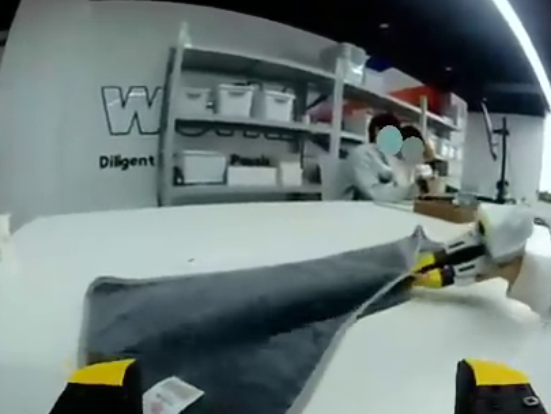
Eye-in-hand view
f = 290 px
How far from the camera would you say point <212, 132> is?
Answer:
Maybe 108 inches.
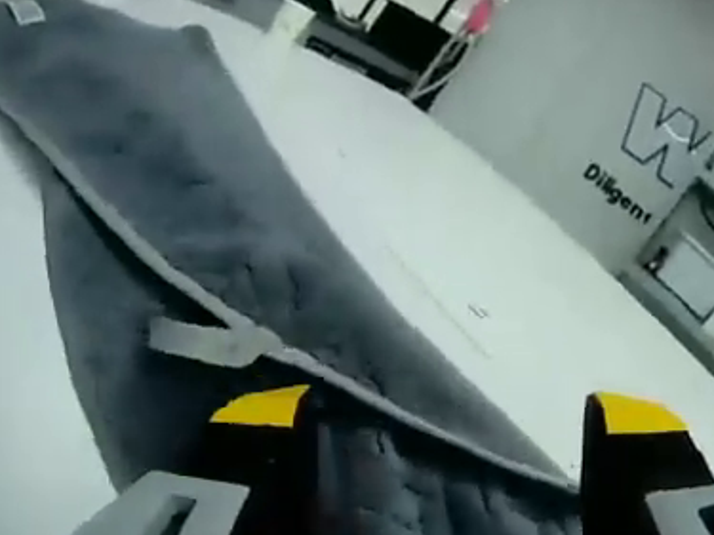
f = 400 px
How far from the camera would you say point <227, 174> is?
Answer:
Maybe 9 inches.
